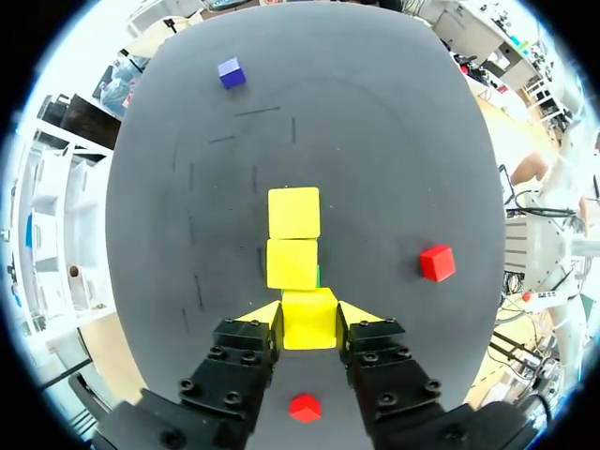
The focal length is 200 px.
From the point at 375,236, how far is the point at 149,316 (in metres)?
0.34

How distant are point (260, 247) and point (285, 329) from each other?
11.7cm

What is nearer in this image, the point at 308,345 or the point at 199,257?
the point at 308,345

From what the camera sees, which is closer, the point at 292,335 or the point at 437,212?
the point at 292,335

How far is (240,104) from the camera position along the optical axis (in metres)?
0.21

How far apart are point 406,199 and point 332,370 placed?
0.23m

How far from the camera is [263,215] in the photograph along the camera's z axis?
206 mm

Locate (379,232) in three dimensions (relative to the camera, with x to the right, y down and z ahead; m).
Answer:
(0.076, 0.003, 0.205)

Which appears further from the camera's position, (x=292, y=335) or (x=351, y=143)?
(x=351, y=143)

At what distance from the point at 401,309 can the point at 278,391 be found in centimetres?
19.7

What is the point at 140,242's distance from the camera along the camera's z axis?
205mm

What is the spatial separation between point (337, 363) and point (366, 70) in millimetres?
399

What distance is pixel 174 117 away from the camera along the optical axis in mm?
209

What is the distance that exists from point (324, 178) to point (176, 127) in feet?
0.74

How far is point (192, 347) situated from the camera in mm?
202

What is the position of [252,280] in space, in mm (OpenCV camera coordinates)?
(-61, 56, 204)

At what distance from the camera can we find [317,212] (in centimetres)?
11.7

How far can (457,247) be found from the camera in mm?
204

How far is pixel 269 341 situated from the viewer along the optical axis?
7.5cm

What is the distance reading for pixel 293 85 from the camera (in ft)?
0.69

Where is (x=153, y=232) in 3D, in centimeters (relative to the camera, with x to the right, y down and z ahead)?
(-21.0, 0.5, 20.6)
